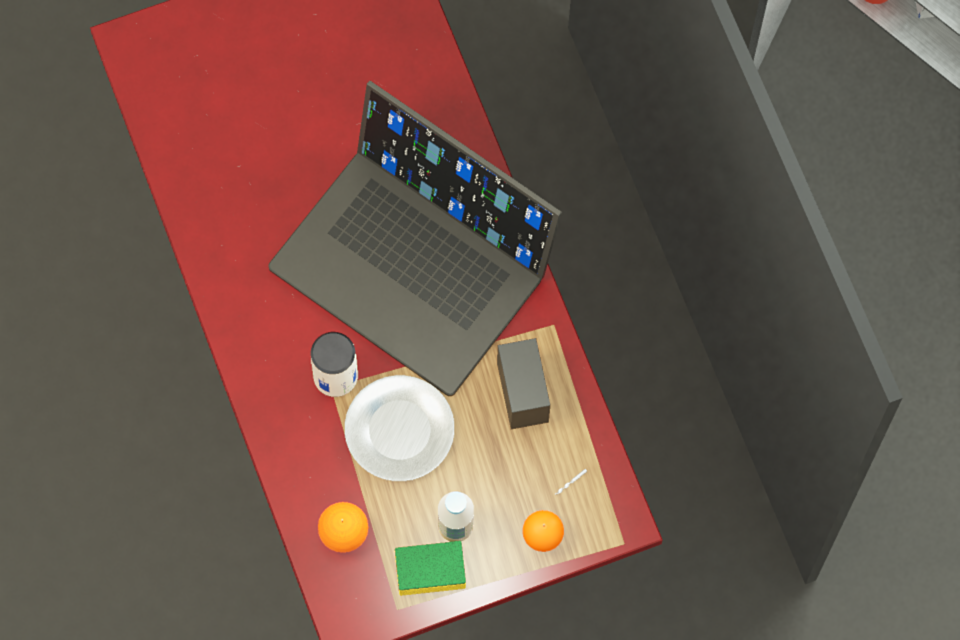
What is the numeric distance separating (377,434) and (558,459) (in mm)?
273

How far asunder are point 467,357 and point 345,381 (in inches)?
7.76

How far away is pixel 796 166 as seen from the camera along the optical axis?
175.80 inches

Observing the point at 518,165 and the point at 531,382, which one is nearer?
the point at 531,382

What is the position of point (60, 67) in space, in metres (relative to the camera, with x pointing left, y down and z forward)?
(0.753, -0.453, 5.667)

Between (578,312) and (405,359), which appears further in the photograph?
(578,312)

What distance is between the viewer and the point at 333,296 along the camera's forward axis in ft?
15.672

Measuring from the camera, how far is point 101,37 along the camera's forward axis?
491.9 centimetres

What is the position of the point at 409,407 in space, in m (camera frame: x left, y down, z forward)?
(0.106, 0.131, 4.731)

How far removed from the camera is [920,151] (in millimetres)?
5633

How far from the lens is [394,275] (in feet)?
15.706

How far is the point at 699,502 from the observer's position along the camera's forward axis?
5.427 metres

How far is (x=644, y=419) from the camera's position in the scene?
5.472 metres

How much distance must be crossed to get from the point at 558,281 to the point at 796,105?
1.787 feet

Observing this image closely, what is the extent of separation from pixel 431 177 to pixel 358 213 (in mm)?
139

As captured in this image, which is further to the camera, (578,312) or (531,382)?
(578,312)

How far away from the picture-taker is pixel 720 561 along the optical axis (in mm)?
5394
